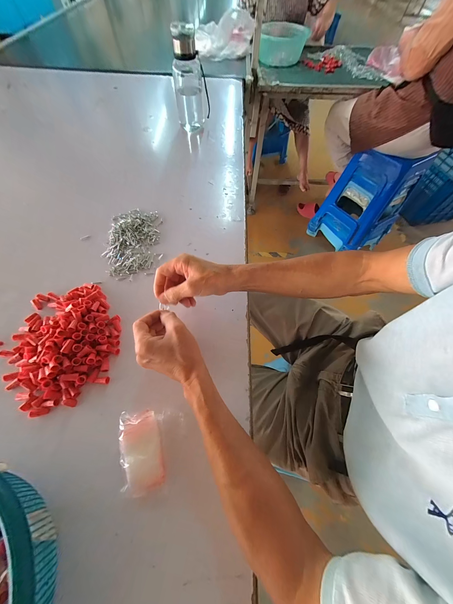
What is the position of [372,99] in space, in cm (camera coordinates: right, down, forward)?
(69.2, -96.0, 97.1)

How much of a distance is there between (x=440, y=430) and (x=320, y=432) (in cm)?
21.3

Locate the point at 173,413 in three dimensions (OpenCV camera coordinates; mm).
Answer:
(-81, 171, 315)

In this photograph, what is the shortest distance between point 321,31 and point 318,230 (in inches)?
46.39

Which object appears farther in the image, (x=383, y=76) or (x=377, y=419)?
(x=383, y=76)

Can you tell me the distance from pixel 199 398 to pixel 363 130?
1.423 m

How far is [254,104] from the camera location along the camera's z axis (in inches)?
44.81

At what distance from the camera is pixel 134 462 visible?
0.277 metres

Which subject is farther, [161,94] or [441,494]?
[161,94]

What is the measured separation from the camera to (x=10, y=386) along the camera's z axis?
329 millimetres

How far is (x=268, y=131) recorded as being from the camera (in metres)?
1.867

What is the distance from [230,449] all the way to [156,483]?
12.0 cm

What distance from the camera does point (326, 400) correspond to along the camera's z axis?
0.379 meters

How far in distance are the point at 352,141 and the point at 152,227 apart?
1.285 metres

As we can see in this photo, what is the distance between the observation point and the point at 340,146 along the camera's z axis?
121.5 centimetres

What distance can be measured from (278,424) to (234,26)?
176.5 centimetres

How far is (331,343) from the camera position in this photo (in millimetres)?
448

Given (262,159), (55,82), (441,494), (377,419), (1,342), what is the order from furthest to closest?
(262,159) > (55,82) > (1,342) > (377,419) > (441,494)

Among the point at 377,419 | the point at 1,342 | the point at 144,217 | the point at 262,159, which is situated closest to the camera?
the point at 377,419

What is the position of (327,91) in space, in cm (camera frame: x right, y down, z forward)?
(51.8, -107.3, 104.5)

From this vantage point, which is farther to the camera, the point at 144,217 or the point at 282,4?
the point at 282,4

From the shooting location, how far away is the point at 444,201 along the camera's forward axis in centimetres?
163.3

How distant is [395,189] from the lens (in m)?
1.102
